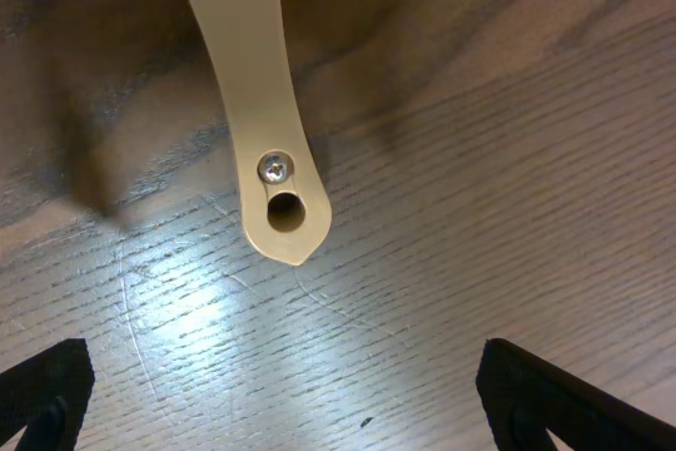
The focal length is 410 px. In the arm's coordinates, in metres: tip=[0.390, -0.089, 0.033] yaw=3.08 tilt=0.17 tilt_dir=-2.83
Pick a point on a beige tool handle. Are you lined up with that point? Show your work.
Beige tool handle: at (287, 213)
Going straight down, the gripper lands at: (261, 282)
Error right in the image ≈ 0.006 m
Error up in the image ≈ 0.028 m
Image right, in the arm's axes = (cos(yaw), sin(yaw)) = (cos(3.08), sin(3.08)) = (-0.998, 0.062)
Image up, in the arm's axes = (-sin(yaw), cos(yaw)) = (-0.062, -0.998)
Move = error right × image right + error up × image up = 0.006 × (-0.998, 0.062) + 0.028 × (-0.062, -0.998) = (-0.008, -0.028) m
New position = tip + move = (0.390, -0.089) + (-0.008, -0.028) = (0.382, -0.117) m
Length of the move = √((-0.008)² + (-0.028)²) = 0.029 m
Lined up (within 0.02 m)? 0.029 ≥ 0.02, so no
